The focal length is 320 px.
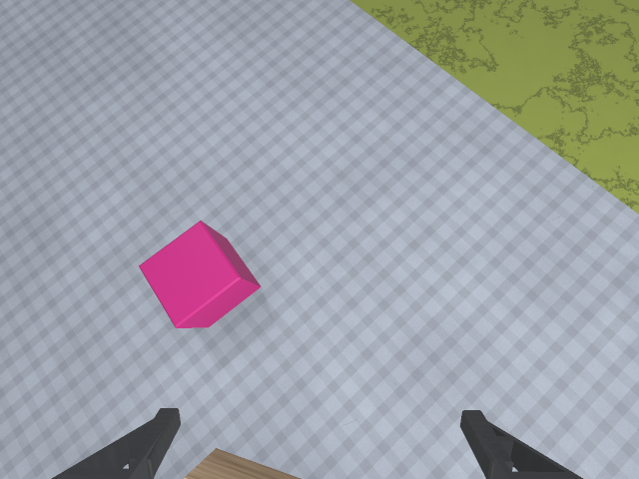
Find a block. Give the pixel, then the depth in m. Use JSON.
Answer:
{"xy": [199, 277], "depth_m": 0.178}

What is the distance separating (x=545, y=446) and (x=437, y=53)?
109.2 cm

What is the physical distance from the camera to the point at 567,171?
0.220 metres

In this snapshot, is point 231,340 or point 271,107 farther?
point 271,107

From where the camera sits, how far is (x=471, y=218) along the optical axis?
0.715 ft

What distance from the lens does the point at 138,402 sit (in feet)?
0.678

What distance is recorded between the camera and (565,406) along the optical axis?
184mm

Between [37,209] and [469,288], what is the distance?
330 mm

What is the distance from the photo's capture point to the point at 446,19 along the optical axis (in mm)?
1016

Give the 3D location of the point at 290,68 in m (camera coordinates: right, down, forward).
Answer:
(-0.025, -0.143, 0.265)

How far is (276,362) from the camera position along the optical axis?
205mm

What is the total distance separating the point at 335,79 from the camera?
0.258m

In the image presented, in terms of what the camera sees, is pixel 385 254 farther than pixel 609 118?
No

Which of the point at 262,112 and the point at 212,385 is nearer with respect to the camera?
the point at 212,385

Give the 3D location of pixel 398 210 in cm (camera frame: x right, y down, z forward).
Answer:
(5.6, -2.1, 22.4)

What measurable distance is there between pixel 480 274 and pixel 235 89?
0.779 feet

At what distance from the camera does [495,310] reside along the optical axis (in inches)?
7.91

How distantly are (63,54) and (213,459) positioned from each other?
363 mm
